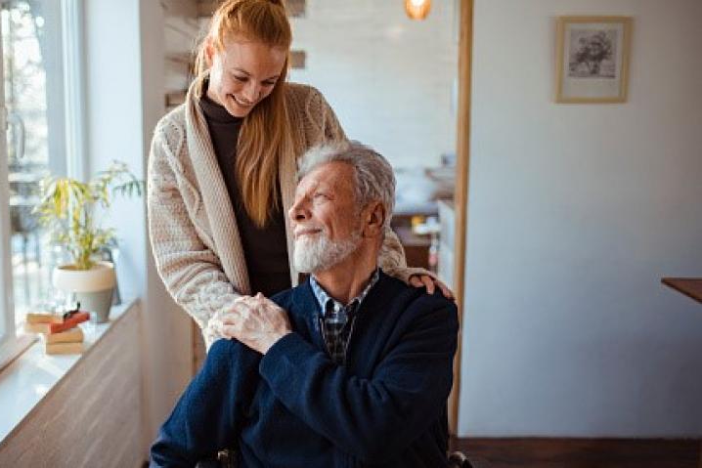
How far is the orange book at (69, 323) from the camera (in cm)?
235.6
